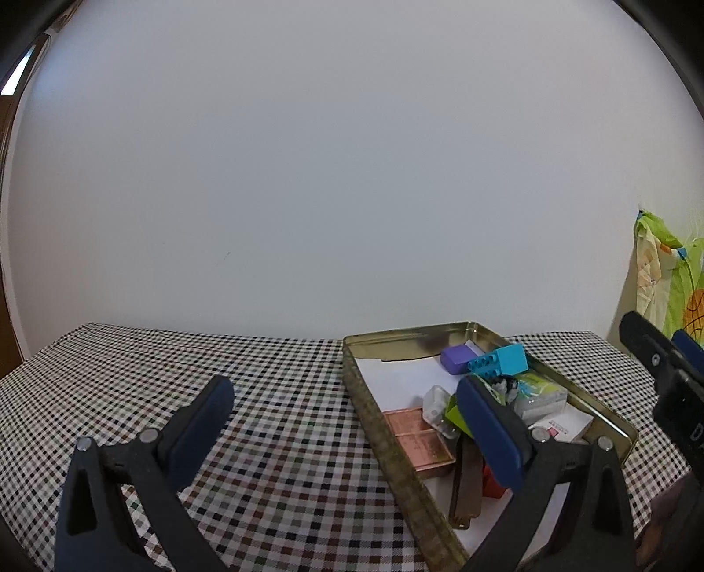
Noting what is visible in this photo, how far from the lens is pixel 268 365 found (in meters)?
0.39

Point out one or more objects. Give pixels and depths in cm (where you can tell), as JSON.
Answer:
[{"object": "purple block", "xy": [458, 357], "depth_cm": 33.7}, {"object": "gold tin tray", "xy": [383, 435], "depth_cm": 20.6}, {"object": "cyan brick", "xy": [502, 361]}, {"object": "checked tablecloth", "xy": [176, 365], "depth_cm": 37.0}]

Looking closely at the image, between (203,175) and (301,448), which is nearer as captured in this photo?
(301,448)

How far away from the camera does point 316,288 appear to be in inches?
17.05

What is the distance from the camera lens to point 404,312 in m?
0.44

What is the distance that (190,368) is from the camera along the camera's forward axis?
14.42 inches

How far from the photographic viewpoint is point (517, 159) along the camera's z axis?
0.38 metres

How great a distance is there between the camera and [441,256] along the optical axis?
42.1 cm

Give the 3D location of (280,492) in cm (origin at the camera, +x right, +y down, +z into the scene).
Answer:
(-5.5, 16.6, 18.4)

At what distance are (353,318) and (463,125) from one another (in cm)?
39.7

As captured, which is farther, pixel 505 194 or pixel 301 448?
pixel 505 194

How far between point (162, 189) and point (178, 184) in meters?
0.04

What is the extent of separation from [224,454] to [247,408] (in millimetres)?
79

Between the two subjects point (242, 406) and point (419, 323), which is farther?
point (419, 323)

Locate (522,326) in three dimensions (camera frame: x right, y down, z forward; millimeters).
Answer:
(365, 53, 463)

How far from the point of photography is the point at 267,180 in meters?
0.38

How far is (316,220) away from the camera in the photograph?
398mm

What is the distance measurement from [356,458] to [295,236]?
32.2cm
